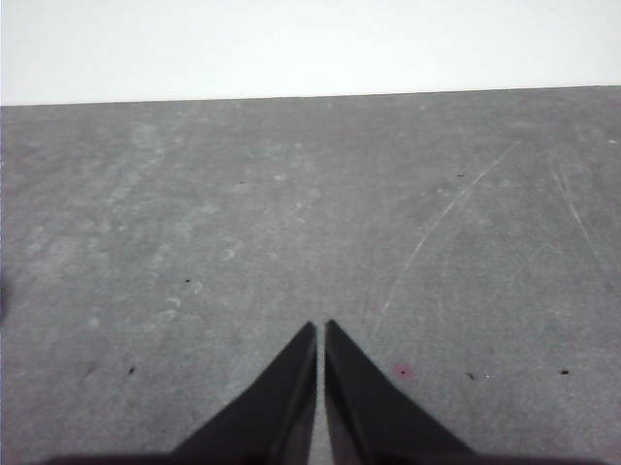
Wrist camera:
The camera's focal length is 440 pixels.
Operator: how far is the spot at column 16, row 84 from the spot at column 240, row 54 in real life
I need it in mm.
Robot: ~351 millimeters.
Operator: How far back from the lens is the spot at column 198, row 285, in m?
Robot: ~0.33 meters.
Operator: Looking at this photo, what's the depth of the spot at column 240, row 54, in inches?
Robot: ~26 inches.
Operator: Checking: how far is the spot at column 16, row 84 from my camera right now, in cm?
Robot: ~68 centimeters.
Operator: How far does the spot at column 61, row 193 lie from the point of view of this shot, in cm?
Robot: ~45 centimeters.
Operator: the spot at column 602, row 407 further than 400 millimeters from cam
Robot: No.
